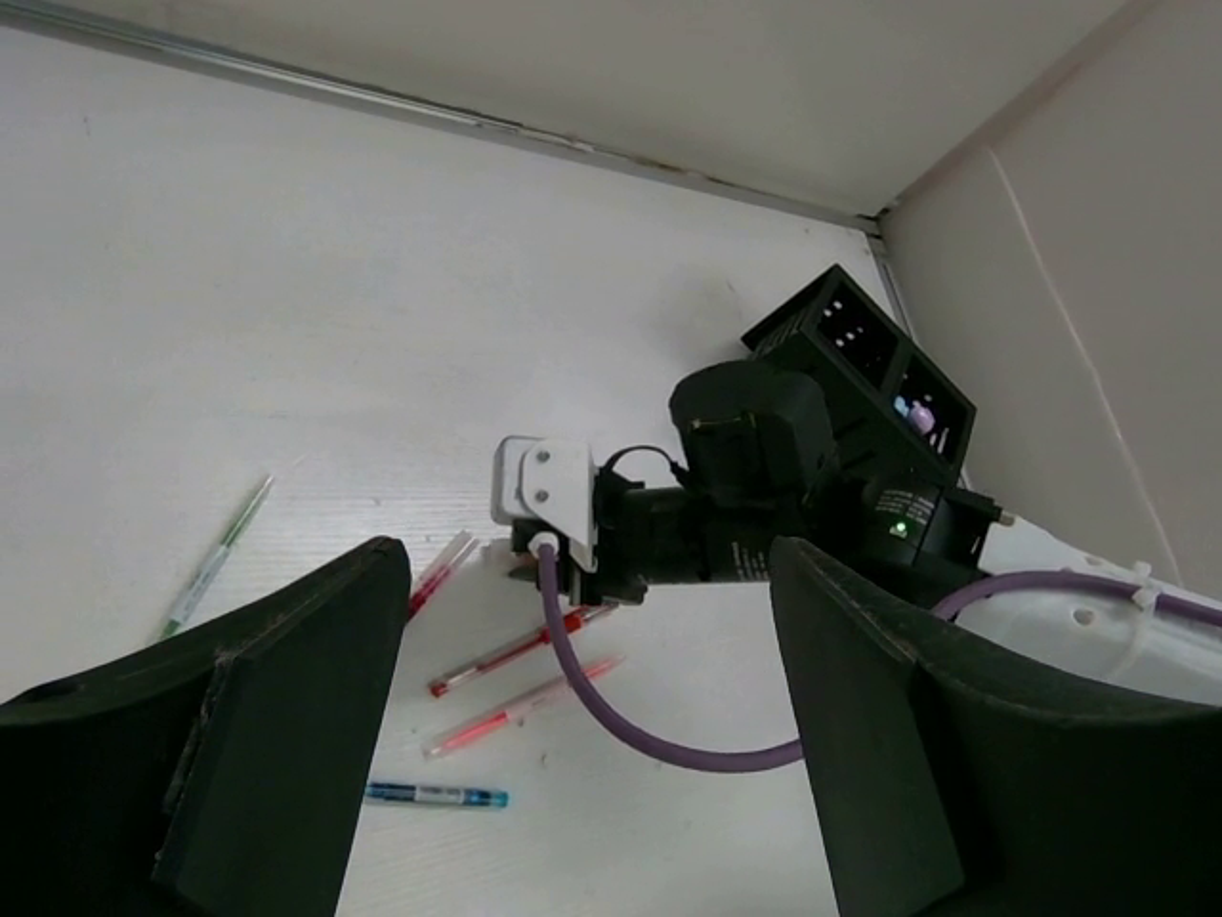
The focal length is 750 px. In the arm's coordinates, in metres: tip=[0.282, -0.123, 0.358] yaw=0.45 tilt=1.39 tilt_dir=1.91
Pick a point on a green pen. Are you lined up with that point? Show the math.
Green pen: at (188, 600)
Going straight down, the gripper lands at: (301, 740)
Error right in the picture ≈ -0.073 m
Error up in the picture ≈ 0.069 m
Picture right, in the arm's axes = (cos(yaw), sin(yaw)) = (cos(0.45), sin(0.45)) = (0.900, 0.435)
Picture up, in the arm's axes = (-sin(yaw), cos(yaw)) = (-0.435, 0.900)
Move = error right × picture right + error up × picture up = -0.073 × (0.900, 0.435) + 0.069 × (-0.435, 0.900) = (-0.096, 0.030) m
Target = tip + move = (0.282, -0.123) + (-0.096, 0.030) = (0.186, -0.093) m
Length of the move = √((-0.096)² + 0.030²) = 0.101 m
Lined up (within 0.02 m)? 0.101 ≥ 0.02, so no
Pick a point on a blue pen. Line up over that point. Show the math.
Blue pen: at (417, 793)
Going straight down, the gripper lands at: (301, 740)
Error right in the picture ≈ 0.068 m
Error up in the picture ≈ -0.026 m
Picture right, in the arm's axes = (cos(yaw), sin(yaw)) = (cos(0.45), sin(0.45)) = (0.900, 0.435)
Picture up, in the arm's axes = (-sin(yaw), cos(yaw)) = (-0.435, 0.900)
Move = error right × picture right + error up × picture up = 0.068 × (0.900, 0.435) + (-0.026) × (-0.435, 0.900) = (0.073, 0.006) m
Target = tip + move = (0.282, -0.123) + (0.073, 0.006) = (0.355, -0.117) m
Length of the move = √(0.073² + 0.006²) = 0.073 m
Lined up already (within 0.02 m)? 0.073 ≥ 0.02, so no
